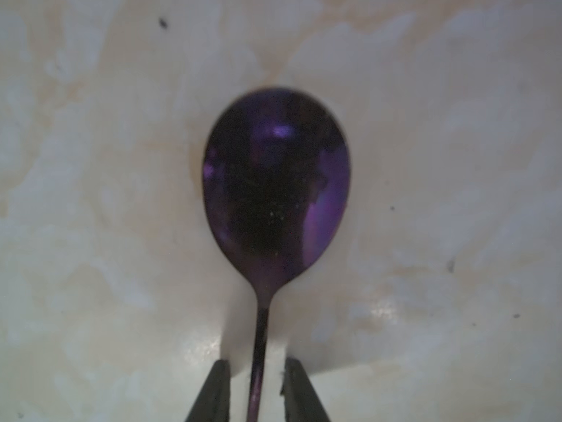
is the dark purple spoon at 274,189 further away than 20 cm from cam

No.

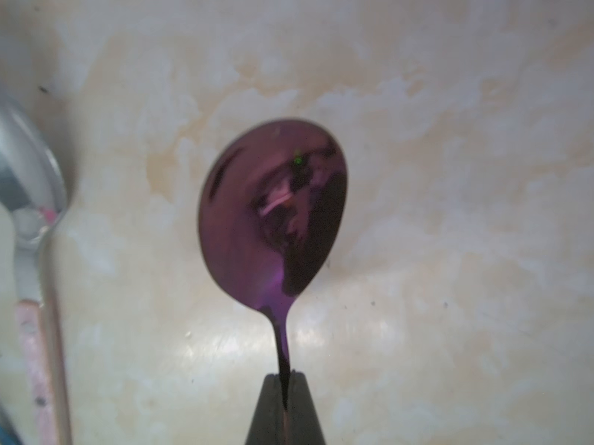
is the surface at 156,306 further away than 5.3 cm from cam

Yes.

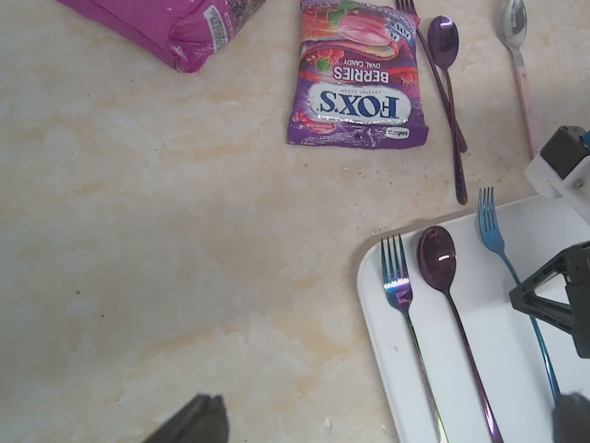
is the blue fork at 492,229 further away than 20 cm from cam

Yes.

